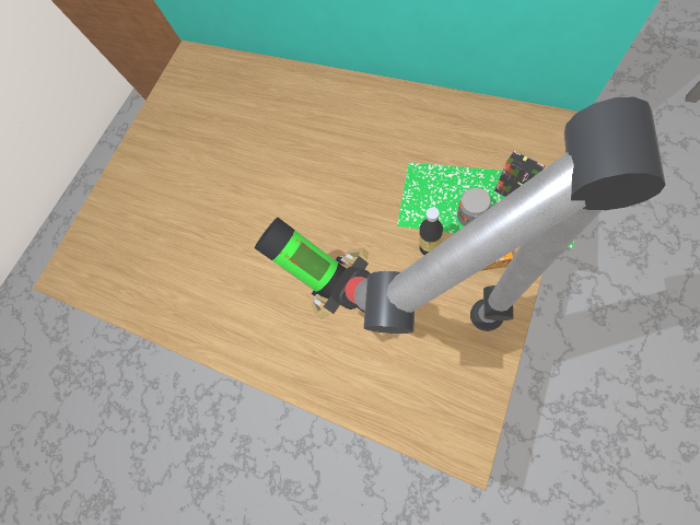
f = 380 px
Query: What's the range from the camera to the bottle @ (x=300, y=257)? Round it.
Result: 73 centimetres
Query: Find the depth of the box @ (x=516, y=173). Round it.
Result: 100 centimetres
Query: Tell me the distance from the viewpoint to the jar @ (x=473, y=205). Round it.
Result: 103 centimetres
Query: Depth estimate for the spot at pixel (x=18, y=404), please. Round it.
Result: 198 centimetres
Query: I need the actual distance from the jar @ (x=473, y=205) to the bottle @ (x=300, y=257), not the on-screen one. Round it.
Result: 54 centimetres
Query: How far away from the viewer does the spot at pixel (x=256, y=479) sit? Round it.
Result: 168 centimetres
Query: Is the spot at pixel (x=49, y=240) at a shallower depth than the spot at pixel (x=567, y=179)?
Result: No
